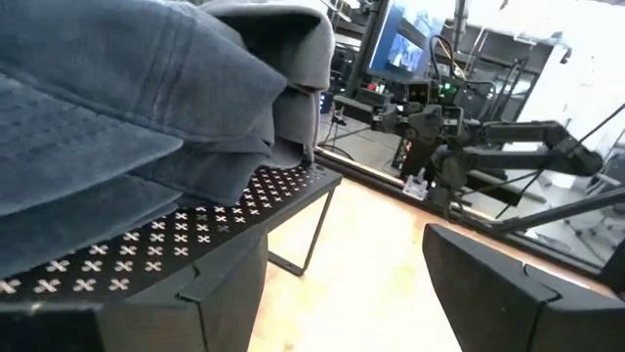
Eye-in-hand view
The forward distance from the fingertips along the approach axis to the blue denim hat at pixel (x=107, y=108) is 1.0 in.
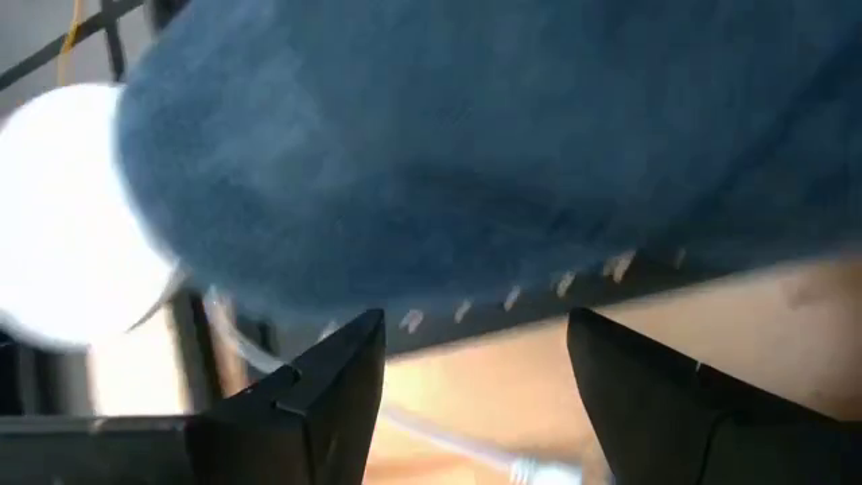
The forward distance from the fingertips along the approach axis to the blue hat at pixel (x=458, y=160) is 1.3 in.
